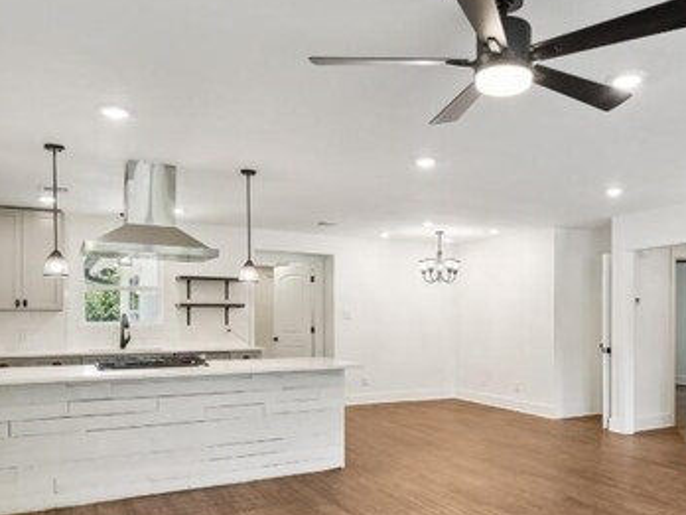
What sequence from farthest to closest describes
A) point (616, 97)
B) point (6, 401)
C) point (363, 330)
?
point (363, 330), point (6, 401), point (616, 97)

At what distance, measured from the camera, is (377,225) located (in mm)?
8074

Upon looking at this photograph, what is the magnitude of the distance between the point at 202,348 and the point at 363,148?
13.9 ft

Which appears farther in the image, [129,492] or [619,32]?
[129,492]

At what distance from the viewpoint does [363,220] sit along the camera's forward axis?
7627 mm

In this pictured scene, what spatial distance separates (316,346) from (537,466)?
4.63 m

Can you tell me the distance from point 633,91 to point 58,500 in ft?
15.0

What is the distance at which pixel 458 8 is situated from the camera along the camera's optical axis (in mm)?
2343

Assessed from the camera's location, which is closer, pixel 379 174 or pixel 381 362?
pixel 379 174

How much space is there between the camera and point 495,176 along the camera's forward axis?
505cm

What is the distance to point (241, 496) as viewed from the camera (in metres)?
4.72

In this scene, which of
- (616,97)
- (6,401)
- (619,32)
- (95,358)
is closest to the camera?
(619,32)

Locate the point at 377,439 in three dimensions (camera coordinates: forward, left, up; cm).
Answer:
(665, -38, -195)

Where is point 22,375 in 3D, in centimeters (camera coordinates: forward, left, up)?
(473, 216, -83)

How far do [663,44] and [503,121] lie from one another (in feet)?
4.00

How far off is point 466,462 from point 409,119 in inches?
127

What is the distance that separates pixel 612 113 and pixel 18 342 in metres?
6.76

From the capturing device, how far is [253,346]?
26.9ft

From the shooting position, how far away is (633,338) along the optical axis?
21.3ft

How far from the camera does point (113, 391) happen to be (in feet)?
16.0

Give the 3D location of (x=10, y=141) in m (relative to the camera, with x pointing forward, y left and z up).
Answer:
(4.67, 2.15, 0.76)

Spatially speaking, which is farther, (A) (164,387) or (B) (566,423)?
(B) (566,423)

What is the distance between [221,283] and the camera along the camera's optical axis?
8328 millimetres
